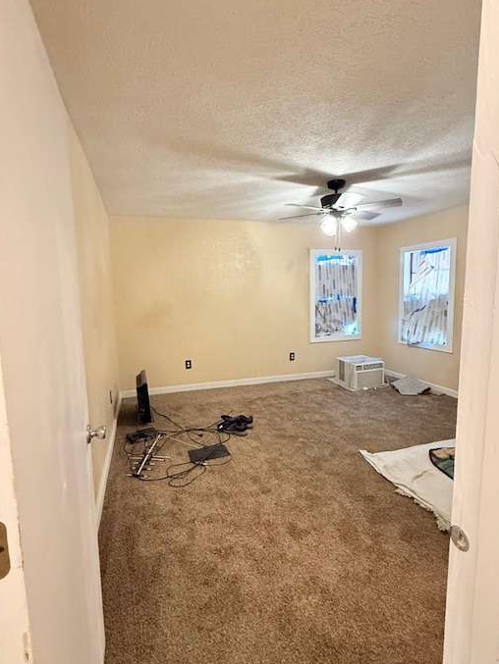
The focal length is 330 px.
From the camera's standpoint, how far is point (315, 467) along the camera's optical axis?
2625 mm

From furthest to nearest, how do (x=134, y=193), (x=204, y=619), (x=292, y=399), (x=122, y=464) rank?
(x=292, y=399), (x=134, y=193), (x=122, y=464), (x=204, y=619)

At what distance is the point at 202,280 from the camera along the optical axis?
4500 mm

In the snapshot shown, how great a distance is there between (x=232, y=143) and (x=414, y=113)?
3.57 feet

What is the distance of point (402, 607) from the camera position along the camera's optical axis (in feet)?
4.89

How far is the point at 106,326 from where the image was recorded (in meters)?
3.19

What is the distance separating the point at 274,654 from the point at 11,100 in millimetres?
1878

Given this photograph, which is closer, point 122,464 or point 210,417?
point 122,464

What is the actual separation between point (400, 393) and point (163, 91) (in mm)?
4114

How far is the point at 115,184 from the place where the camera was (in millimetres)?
2926

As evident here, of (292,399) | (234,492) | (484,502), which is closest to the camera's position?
(484,502)

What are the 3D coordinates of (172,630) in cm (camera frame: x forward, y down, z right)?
(139, 123, -32)

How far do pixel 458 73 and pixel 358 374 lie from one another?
11.4 ft

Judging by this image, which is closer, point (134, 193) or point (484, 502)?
point (484, 502)

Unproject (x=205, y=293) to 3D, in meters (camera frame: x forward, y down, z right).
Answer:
(4.53, -0.53, -0.60)

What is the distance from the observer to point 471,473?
0.61 meters

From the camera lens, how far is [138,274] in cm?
421

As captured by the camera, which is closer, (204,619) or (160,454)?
(204,619)

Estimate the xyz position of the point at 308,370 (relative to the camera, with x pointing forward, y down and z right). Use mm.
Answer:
(5161, 589, 917)

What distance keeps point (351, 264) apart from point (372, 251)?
42cm

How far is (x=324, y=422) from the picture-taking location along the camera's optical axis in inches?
137

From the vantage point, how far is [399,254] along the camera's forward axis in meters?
4.91

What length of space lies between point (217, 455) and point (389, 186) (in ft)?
9.68
